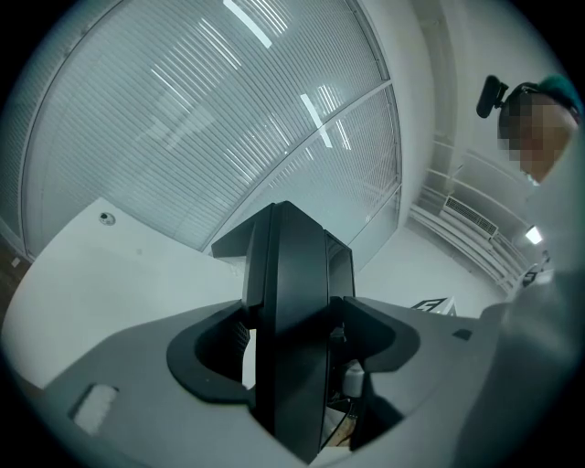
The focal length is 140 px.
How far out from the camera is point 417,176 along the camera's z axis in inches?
59.74

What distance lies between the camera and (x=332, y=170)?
79.1 cm

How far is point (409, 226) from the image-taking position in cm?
220.6

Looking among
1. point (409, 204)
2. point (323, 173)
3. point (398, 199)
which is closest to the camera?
point (323, 173)

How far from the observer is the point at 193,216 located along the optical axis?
544mm

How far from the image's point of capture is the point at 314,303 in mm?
100

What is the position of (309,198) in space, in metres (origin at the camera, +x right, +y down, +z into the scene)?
(0.097, -0.210, 0.827)

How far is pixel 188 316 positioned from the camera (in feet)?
0.20

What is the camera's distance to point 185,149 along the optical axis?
38.9cm

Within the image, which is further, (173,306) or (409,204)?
(409,204)

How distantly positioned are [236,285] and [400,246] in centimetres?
264.7

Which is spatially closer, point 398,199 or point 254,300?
point 254,300

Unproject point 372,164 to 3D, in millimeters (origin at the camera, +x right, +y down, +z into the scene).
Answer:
(631, -554, 950)

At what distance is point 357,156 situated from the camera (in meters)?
0.83

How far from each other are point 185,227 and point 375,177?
4.593ft

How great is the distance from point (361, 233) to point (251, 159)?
1.34 metres

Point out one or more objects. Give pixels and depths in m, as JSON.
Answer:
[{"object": "telephone", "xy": [293, 303], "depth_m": 0.091}]

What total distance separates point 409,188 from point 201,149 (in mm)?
2332
